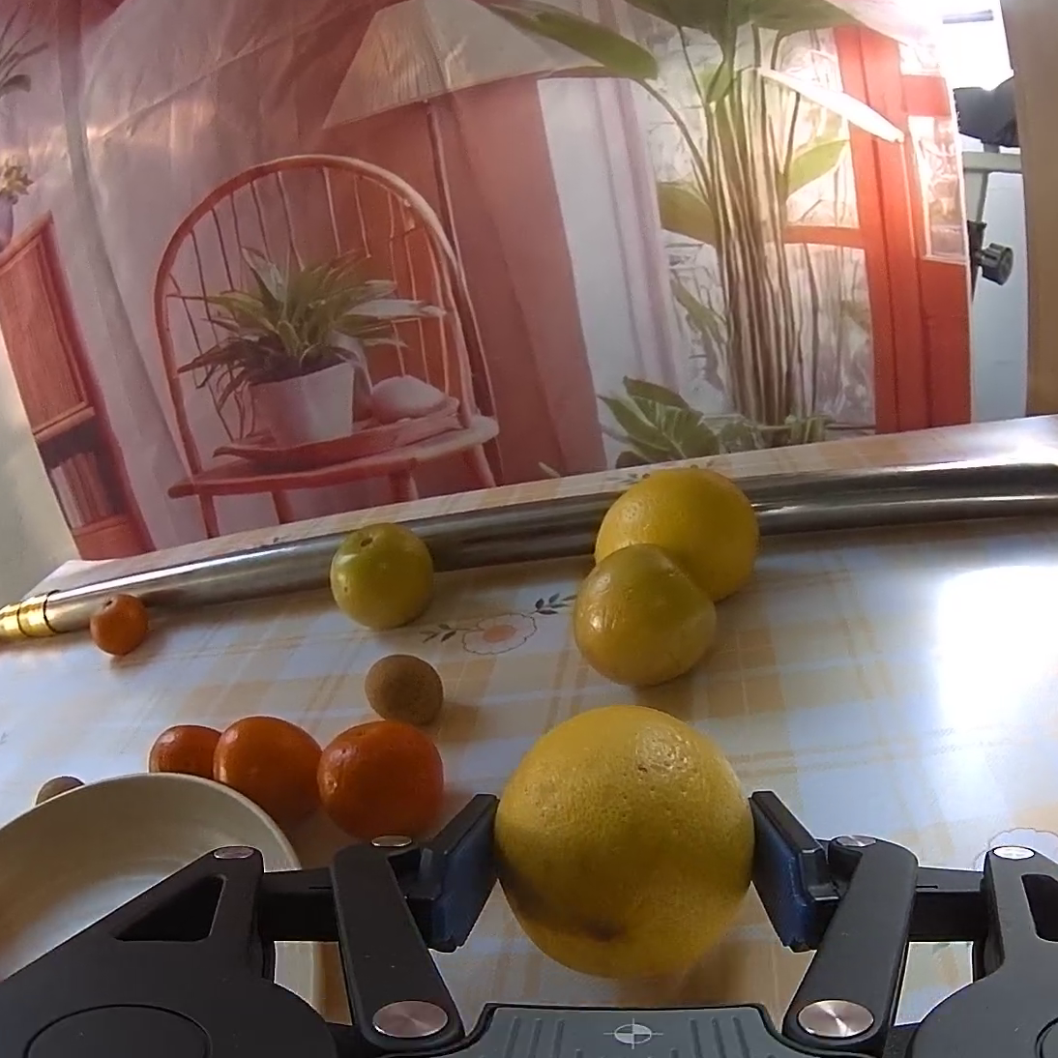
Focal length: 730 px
What width must the gripper clear to close on the large yellow citrus fruit at 622,819? [inches] Answer: 1.7 in
the large yellow lemon at 644,623 how wide
[inches] Answer: Just about 1.8 in.
Let me know the depth of the large yellow lemon at 644,623. [inches] Answer: I'd estimate 8.9 in.
